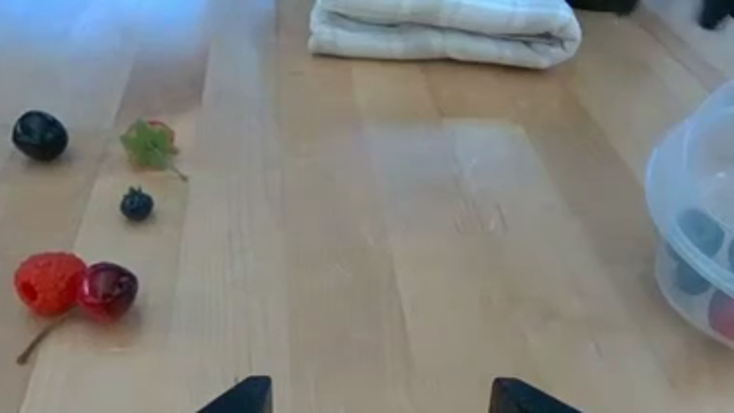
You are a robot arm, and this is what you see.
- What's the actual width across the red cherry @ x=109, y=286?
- 2.0 centimetres
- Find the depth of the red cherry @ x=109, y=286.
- 23.9 centimetres
